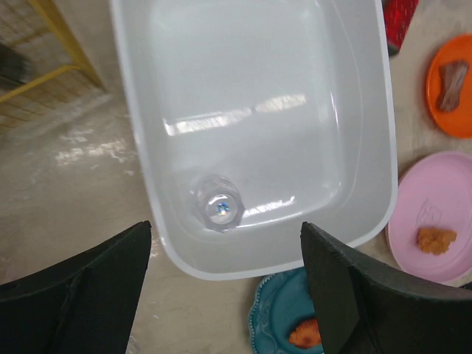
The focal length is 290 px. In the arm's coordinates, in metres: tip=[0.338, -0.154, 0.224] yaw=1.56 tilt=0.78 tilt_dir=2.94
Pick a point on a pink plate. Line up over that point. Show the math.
Pink plate: at (435, 191)
Going straight down, the gripper lands at: (199, 184)
Error right in the picture ≈ 0.359 m
Error up in the picture ≈ -0.016 m
Picture right, in the arm's axes = (cos(yaw), sin(yaw)) = (cos(1.56), sin(1.56)) = (0.011, 1.000)
Picture up, in the arm's axes = (-sin(yaw), cos(yaw)) = (-1.000, 0.011)
Move = error right * picture right + error up * picture up = 0.359 * (0.011, 1.000) + (-0.016) * (-1.000, 0.011) = (0.020, 0.359) m
Goal = tip + move = (0.338, -0.154) + (0.020, 0.359) = (0.358, 0.205) m
Length of the move = sqrt(0.020^2 + 0.359^2) = 0.360 m
Lined up before the move (within 0.02 m)? 0.360 >= 0.02, so no
